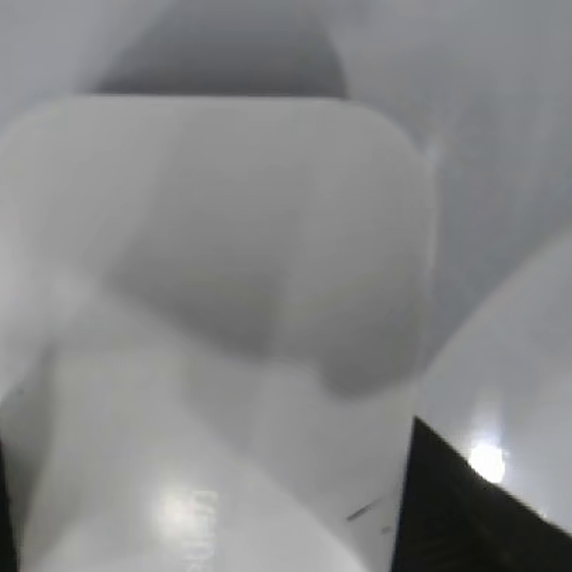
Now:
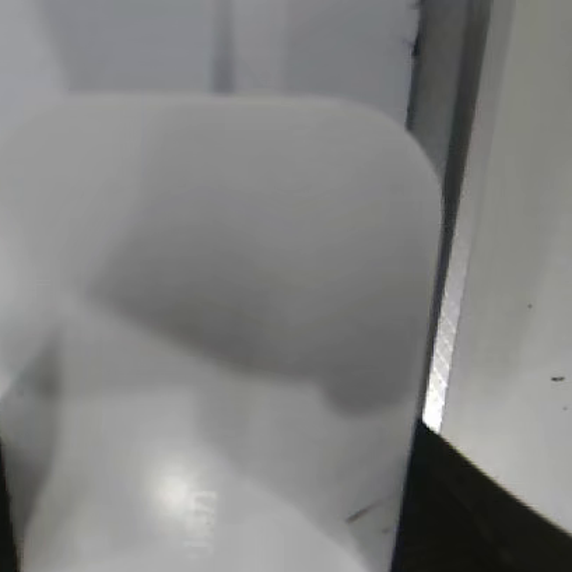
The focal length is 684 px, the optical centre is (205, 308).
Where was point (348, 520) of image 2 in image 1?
moved
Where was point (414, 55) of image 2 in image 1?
out of view
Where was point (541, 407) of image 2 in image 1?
out of view
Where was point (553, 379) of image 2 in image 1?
out of view
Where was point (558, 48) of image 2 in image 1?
out of view
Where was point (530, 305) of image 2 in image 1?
out of view
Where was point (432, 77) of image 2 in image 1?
out of view
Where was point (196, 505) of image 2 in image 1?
moved
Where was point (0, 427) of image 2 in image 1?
on the gripper
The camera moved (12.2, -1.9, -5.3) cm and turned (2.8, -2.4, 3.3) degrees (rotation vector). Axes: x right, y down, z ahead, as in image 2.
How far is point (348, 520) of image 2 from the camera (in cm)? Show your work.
Match in image 1: it moved, so can't triangulate
Depth ≈ 10.4 cm
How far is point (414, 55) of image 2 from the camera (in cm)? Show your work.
Match in image 1: out of view, so can't triangulate
Depth ≈ 14.1 cm
